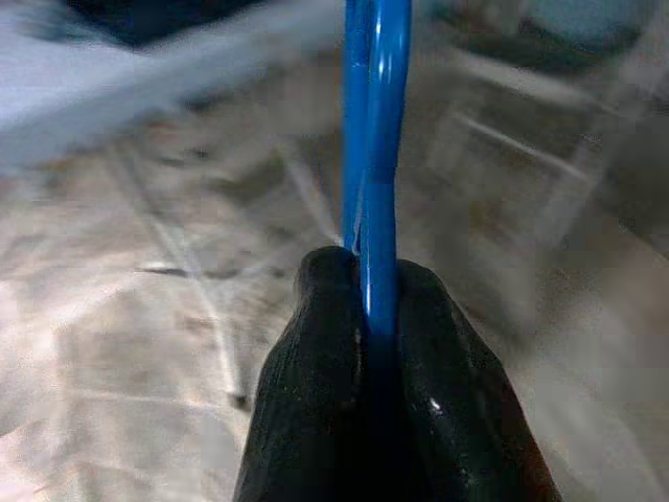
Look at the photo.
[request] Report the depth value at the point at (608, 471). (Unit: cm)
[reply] 78.8
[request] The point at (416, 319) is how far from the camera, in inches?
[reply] 2.6
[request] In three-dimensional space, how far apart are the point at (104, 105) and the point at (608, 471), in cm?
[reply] 98.5
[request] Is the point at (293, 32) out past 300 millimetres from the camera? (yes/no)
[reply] Yes
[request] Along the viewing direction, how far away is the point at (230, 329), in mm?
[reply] 1027
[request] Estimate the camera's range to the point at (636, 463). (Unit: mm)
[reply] 792
